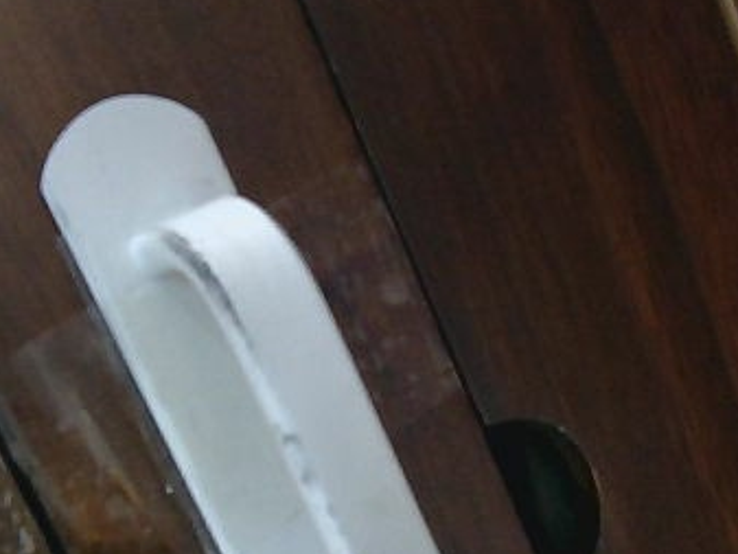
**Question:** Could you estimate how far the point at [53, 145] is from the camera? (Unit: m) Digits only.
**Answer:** 0.165

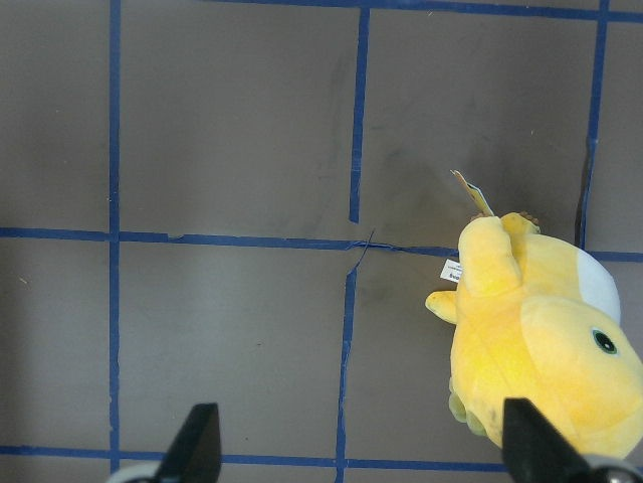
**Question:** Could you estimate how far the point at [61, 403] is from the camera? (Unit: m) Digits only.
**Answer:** 0.489

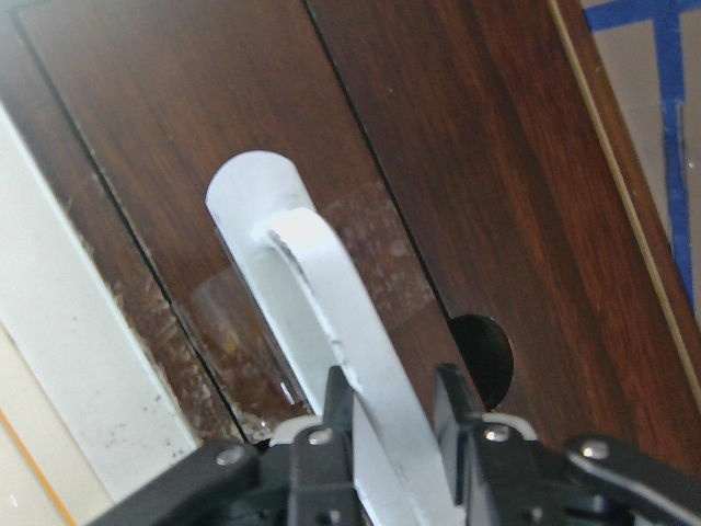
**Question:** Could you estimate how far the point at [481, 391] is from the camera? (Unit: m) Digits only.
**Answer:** 0.191

